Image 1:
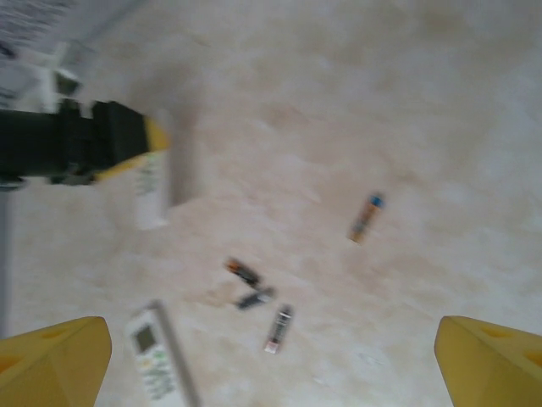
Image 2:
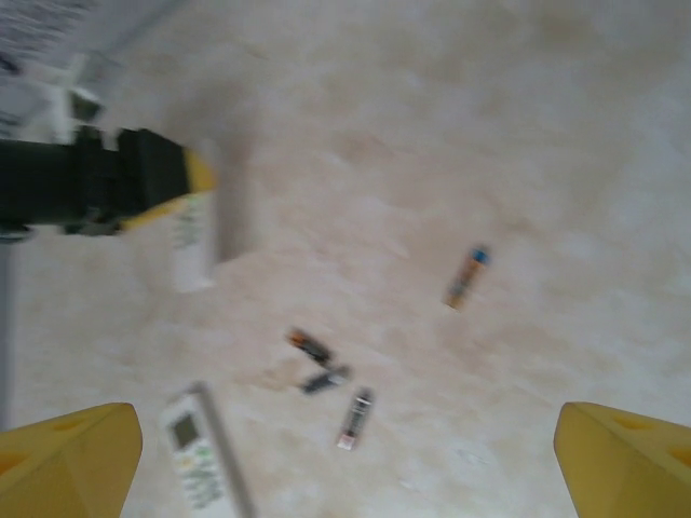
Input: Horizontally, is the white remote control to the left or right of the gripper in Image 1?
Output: left
